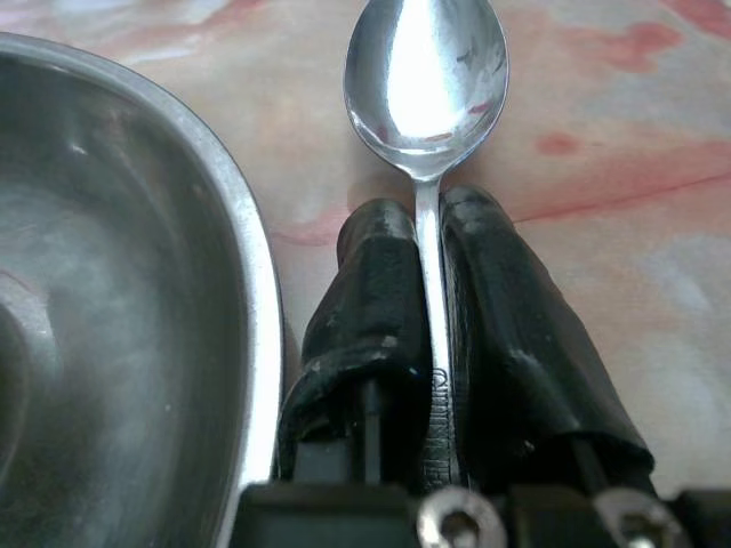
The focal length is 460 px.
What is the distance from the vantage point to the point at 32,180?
110mm

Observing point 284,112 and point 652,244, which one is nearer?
point 652,244

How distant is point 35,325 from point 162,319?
3.0 centimetres

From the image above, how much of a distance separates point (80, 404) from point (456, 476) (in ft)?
0.246

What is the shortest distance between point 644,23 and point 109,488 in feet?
0.736

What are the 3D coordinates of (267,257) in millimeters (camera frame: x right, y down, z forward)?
(-15, -2, 71)

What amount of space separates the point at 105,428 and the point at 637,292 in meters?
0.118

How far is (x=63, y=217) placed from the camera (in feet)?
0.356

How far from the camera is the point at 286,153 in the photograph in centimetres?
13.1

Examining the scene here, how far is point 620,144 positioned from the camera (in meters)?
0.134

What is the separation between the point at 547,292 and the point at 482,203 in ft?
0.109

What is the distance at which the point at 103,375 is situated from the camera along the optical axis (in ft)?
0.309

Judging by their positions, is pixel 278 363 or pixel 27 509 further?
pixel 27 509

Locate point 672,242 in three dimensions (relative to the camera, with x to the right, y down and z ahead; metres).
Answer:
(0.077, -0.007, 0.114)

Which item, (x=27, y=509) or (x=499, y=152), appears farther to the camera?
(x=499, y=152)

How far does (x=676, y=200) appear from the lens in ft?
0.399

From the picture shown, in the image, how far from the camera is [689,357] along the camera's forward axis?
0.097 meters

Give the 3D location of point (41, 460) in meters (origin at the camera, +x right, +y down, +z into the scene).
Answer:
(-0.062, 0.036, 0.087)

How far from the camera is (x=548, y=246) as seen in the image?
112 mm

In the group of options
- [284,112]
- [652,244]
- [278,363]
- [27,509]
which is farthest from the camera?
[284,112]

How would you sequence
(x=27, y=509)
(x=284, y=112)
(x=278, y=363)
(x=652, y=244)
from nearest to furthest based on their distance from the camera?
(x=278, y=363)
(x=27, y=509)
(x=652, y=244)
(x=284, y=112)

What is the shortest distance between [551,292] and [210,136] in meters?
0.069

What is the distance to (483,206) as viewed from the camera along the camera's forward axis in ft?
0.326
